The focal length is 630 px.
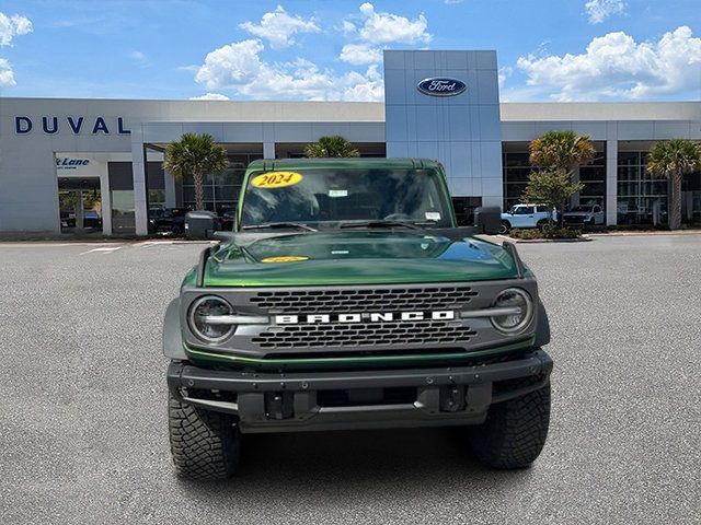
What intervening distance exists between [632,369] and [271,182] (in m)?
3.94

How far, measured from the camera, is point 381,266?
329cm

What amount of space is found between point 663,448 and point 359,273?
2478 millimetres

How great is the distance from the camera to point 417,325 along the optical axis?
126 inches

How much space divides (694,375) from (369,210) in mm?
3544

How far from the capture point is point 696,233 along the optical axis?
33.3 m

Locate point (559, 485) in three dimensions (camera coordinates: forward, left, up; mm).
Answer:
(3641, -1214, -1297)

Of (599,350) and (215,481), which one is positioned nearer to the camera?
(215,481)

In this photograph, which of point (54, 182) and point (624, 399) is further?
point (54, 182)

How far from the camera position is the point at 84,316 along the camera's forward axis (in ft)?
30.9

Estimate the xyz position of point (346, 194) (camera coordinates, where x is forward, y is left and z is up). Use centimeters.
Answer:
(486, 3, 53)

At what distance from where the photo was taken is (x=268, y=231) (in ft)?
15.1

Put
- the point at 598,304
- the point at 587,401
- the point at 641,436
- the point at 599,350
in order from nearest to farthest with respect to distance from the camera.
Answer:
the point at 641,436 → the point at 587,401 → the point at 599,350 → the point at 598,304

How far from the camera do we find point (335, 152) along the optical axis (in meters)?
33.1

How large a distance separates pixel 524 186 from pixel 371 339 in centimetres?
4403

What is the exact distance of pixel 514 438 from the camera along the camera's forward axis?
12.1 feet

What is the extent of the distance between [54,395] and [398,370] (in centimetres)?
379

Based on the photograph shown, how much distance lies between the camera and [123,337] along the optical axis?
7.91m

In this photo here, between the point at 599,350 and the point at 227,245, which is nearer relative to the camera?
the point at 227,245

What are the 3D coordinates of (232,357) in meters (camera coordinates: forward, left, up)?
(3.18, 0.60, -0.48)

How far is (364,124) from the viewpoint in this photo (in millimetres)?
35438

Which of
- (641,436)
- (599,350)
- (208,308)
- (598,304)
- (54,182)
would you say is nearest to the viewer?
(208,308)

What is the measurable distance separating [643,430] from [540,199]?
2762 centimetres
